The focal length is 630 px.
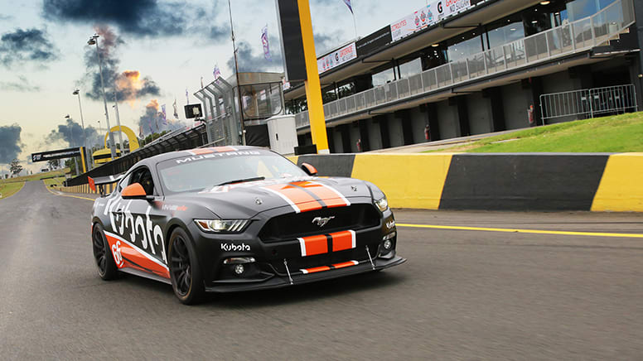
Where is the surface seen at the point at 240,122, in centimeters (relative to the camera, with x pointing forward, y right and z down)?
(2319, -299, -213)

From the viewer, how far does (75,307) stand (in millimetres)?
5660

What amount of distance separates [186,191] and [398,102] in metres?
29.6

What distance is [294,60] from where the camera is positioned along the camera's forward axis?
56.3 feet

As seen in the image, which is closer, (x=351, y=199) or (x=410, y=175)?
(x=351, y=199)

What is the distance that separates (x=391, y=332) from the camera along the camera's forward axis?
12.3 feet

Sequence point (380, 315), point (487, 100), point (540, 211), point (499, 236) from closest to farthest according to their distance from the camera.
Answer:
point (380, 315), point (499, 236), point (540, 211), point (487, 100)

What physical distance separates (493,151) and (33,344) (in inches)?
429

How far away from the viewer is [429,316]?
4.04m

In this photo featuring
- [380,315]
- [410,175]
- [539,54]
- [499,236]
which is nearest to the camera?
[380,315]

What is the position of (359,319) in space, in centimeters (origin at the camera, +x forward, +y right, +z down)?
(412, 25, 91)

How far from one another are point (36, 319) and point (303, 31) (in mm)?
12950

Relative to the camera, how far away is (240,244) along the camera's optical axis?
15.4 ft

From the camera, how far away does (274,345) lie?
373cm

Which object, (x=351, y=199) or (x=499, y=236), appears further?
(x=499, y=236)

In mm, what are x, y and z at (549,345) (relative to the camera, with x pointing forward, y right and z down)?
(3244, 1182, 856)

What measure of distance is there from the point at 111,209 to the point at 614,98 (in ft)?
71.7

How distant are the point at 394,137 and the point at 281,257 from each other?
3733cm

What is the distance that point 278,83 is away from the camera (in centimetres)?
2453

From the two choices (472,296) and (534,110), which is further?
(534,110)

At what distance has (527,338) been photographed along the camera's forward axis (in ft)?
11.1

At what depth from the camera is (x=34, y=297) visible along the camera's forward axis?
6430mm

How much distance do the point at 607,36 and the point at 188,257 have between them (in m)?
21.7
